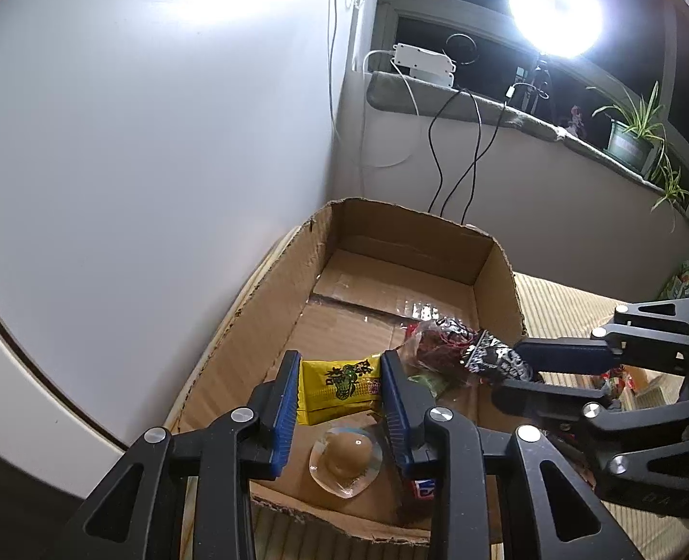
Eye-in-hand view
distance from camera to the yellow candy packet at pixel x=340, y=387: 4.2 inches
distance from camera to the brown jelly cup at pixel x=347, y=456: 5.5 inches
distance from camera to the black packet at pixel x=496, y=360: 4.8 inches
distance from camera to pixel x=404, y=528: 4.5 inches
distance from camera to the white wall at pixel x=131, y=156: 4.1 inches
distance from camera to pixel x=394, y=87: 19.0 inches
